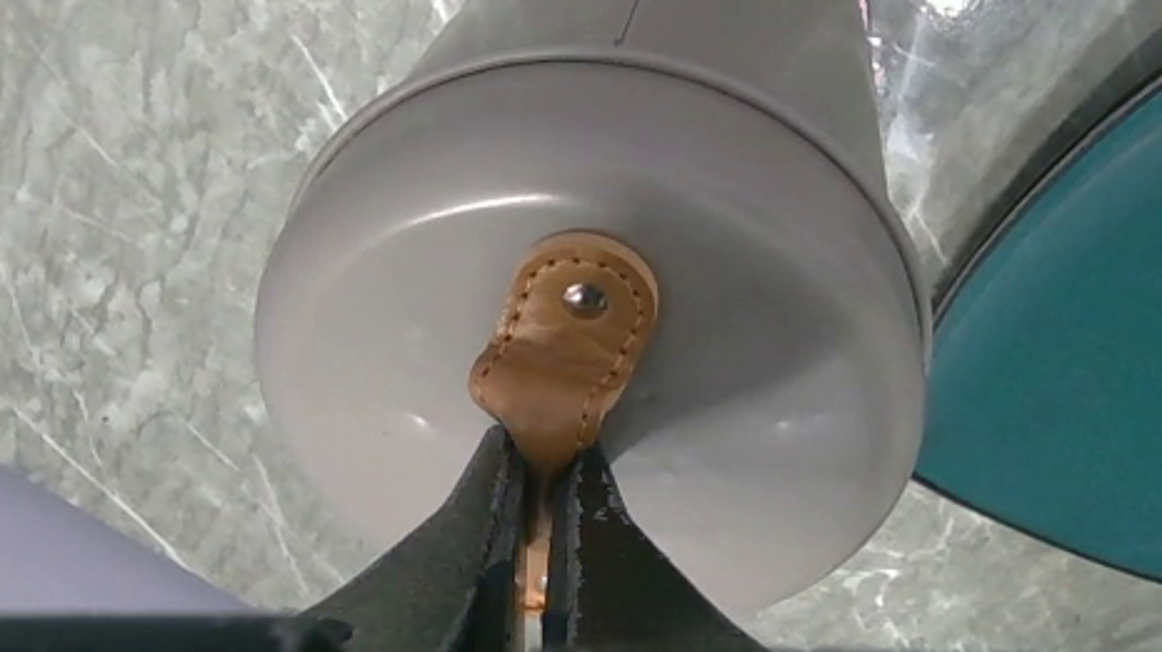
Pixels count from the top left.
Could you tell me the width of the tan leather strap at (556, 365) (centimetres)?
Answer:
1.8 centimetres
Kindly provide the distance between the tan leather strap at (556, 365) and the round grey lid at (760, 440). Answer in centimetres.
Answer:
3.4 centimetres
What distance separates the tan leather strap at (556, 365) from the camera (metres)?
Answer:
0.127 metres
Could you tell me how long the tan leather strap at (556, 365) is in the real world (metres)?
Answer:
0.030 metres
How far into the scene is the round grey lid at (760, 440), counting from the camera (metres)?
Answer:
0.142 metres
